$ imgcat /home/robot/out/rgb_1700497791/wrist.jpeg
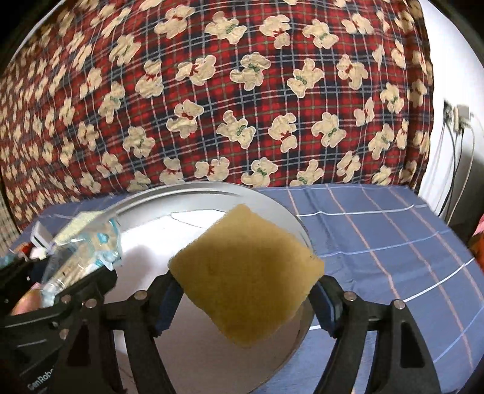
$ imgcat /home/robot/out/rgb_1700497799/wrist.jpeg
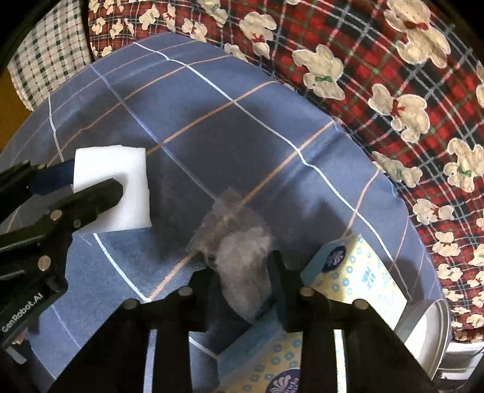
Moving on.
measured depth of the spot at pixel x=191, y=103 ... 17 cm
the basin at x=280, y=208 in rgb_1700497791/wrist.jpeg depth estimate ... 19 cm
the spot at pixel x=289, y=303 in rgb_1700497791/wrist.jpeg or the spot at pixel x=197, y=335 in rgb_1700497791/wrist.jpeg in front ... the spot at pixel x=289, y=303 in rgb_1700497791/wrist.jpeg
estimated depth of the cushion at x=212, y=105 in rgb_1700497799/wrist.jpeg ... 17 cm
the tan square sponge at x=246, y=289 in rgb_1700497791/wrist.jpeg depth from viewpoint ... 8 cm
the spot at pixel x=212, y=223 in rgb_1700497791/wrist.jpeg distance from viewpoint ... 26 cm
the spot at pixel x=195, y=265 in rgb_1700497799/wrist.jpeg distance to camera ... 12 cm
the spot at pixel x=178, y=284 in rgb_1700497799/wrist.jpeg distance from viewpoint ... 12 cm
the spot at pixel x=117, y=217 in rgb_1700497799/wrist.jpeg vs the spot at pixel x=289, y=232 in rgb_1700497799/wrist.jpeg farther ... the spot at pixel x=289, y=232 in rgb_1700497799/wrist.jpeg
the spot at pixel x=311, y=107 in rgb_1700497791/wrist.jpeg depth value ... 30 cm
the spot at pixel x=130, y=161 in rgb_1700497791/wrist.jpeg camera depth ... 34 cm
